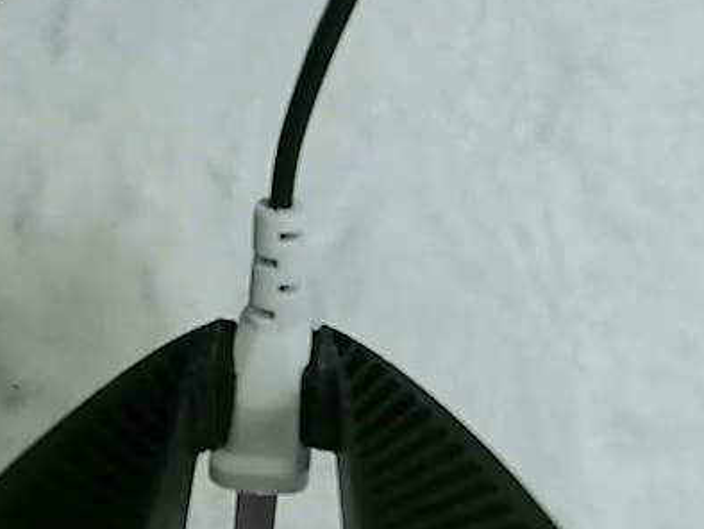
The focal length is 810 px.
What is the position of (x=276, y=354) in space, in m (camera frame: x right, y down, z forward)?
(-0.012, 0.015, 0.131)

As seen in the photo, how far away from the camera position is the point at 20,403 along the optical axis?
8.13 inches

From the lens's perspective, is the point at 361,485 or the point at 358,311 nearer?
the point at 361,485

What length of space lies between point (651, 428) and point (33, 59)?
0.191 meters

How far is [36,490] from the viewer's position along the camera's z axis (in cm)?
9.3

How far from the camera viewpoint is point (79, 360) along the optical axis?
209 millimetres

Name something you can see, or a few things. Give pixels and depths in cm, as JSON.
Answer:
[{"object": "two-prong plug", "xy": [261, 417], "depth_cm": 13.1}]

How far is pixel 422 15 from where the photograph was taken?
22.7 cm

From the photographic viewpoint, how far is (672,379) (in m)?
0.212

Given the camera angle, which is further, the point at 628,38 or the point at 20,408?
the point at 628,38

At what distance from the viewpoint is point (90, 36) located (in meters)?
0.224

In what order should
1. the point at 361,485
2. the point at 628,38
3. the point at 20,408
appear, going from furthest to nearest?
the point at 628,38 > the point at 20,408 > the point at 361,485

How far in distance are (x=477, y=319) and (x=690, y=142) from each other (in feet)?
0.243

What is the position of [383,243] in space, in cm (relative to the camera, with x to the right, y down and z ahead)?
(0.8, -0.5, 21.6)

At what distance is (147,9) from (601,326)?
0.494ft

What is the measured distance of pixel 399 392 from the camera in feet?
0.398

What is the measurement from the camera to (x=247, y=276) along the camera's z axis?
214 millimetres

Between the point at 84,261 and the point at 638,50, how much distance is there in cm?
16.1
